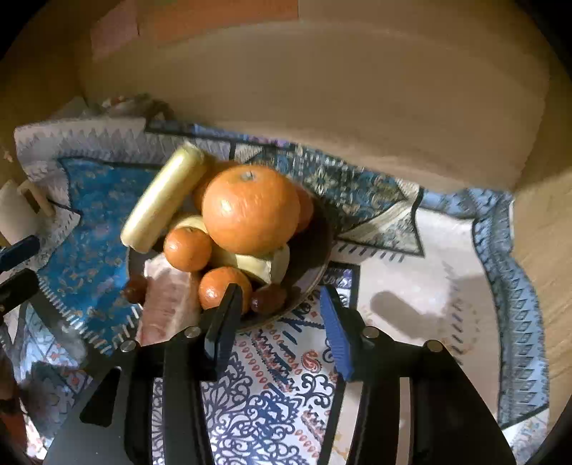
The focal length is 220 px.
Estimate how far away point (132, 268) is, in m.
0.167
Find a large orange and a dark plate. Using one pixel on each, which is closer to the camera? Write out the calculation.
Large orange: pixel (251, 205), depth ≈ 11.9 cm
Dark plate: pixel (310, 247), depth ≈ 18.4 cm
Depths: 11.9 < 18.4
Closer to the camera: large orange
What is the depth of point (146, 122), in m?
0.211
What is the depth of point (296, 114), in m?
0.233
